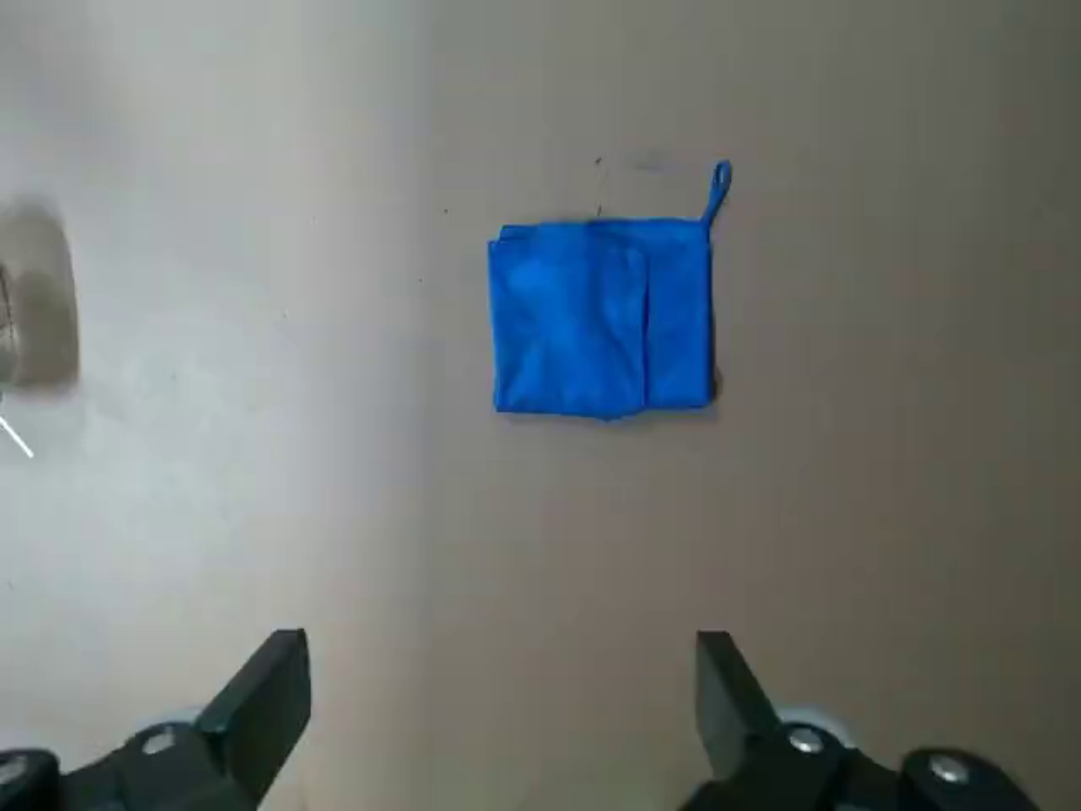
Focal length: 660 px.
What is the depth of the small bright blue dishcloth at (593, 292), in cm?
50.9
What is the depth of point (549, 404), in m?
0.519
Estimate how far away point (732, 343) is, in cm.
51.4
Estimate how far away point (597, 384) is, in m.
0.512
